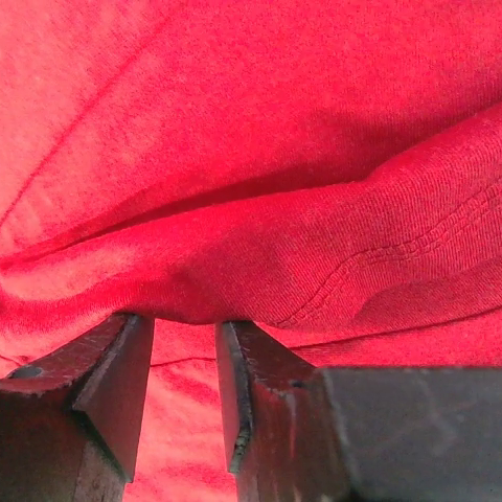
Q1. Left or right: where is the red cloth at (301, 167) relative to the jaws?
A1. right

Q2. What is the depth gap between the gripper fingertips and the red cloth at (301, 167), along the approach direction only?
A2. around 0.6 inches

